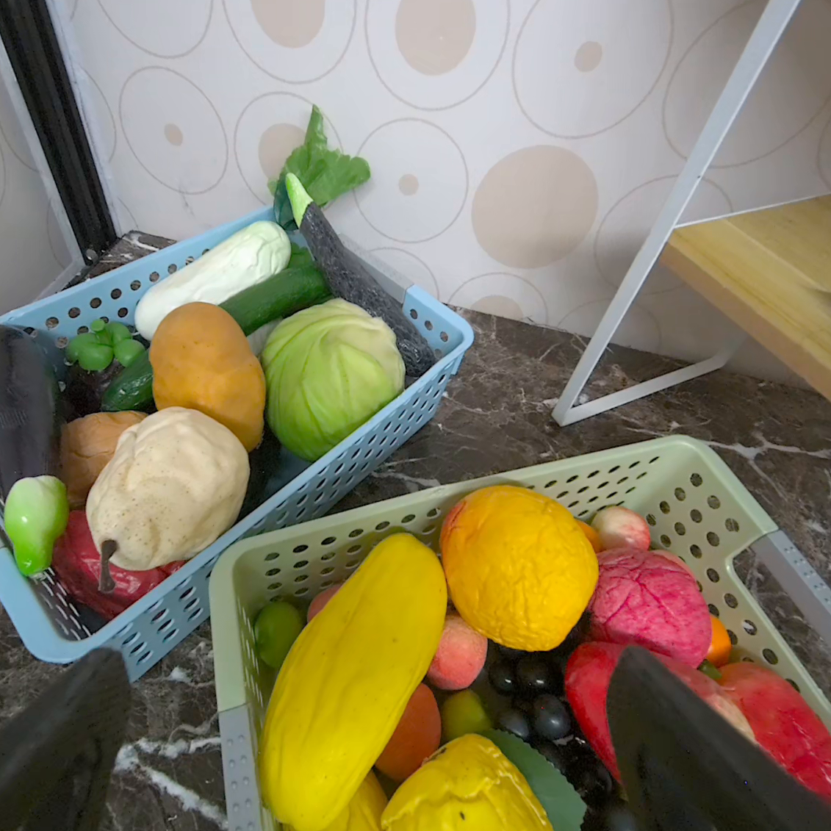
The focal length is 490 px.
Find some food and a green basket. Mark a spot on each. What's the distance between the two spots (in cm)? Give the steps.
Food: pixel (514, 559), depth ≈ 21.9 cm
Green basket: pixel (694, 483), depth ≈ 30.2 cm
Offset in the image plane ≈ 13.8 cm
Depth offset = 30.2 - 21.9 = 8.3 cm
Straight-line distance = √(offset in the image plane² + depth offset²) = √(13.8² + 8.3²) = 16.1 cm
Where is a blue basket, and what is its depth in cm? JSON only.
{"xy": [451, 331], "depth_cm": 34.9}
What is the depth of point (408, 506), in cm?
25.8
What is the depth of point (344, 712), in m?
0.192
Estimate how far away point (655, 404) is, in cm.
43.5
